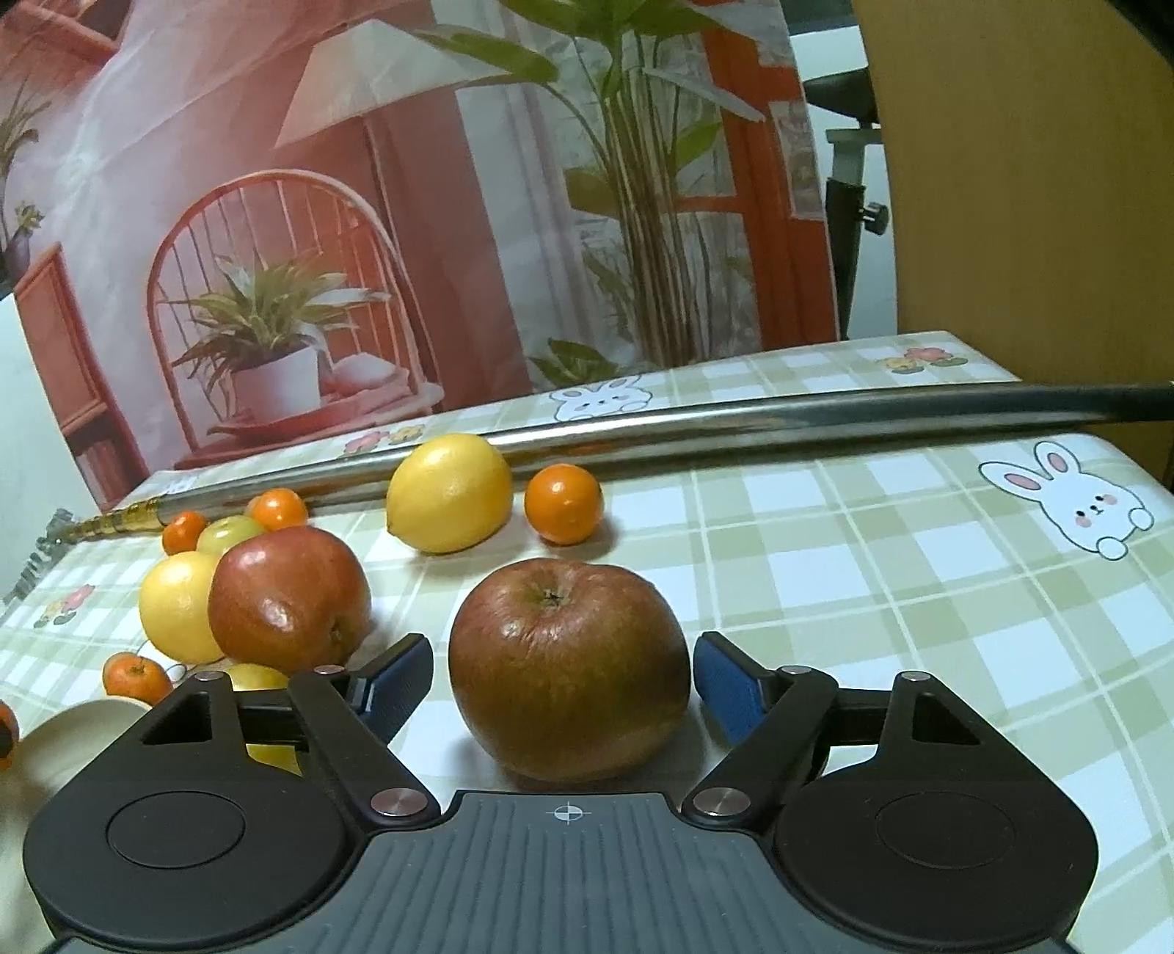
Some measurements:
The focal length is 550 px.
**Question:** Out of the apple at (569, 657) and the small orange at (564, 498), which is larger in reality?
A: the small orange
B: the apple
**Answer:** B

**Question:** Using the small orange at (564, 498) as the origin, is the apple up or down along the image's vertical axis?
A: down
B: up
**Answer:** A

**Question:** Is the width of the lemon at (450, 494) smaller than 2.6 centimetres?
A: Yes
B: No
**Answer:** B

